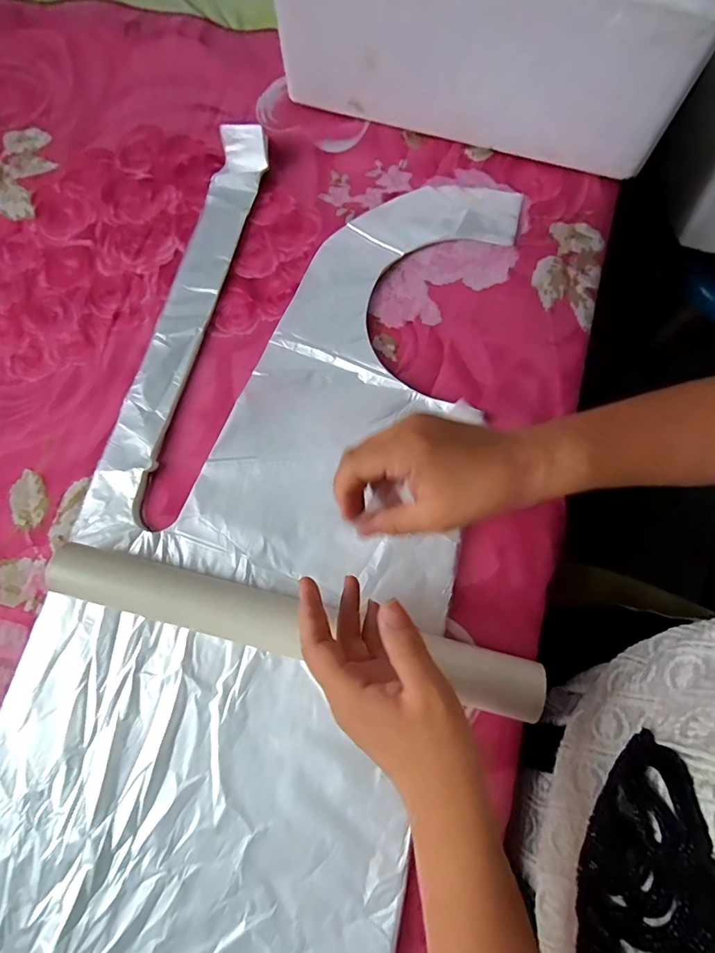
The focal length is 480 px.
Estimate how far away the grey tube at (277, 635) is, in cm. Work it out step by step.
Opposite edges: (50, 566), (545, 695)
True size ≈ 37.4 cm
Size in the image = √((545 − 50)² + (695 − 566)²) = 512 px
Distance from the camera = focal length × true size ÷ size in the image = 480 × 37.4 ÷ 512 = 35.1 cm
